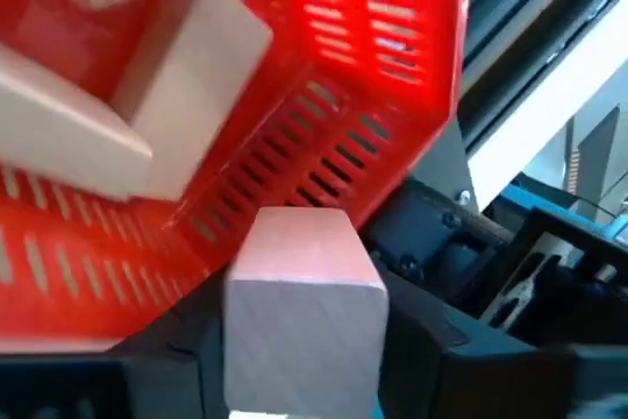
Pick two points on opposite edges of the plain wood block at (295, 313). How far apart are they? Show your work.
Physical size ~ 3.2 cm
Endpoints: (223, 313), (387, 313)
Apparent size = 387 - 223 = 164 px
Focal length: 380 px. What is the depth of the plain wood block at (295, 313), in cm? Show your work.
Distance = focal length * physical size / apparent size = 380 * 3.2 / 164 = 7.4 cm
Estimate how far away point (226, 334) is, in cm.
7.5
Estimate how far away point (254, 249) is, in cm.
8.9
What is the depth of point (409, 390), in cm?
7.0
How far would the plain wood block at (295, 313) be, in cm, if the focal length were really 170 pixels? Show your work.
Distance = focal length * physical size / apparent size = 170 * 3.2 / 164 = 3.3 cm
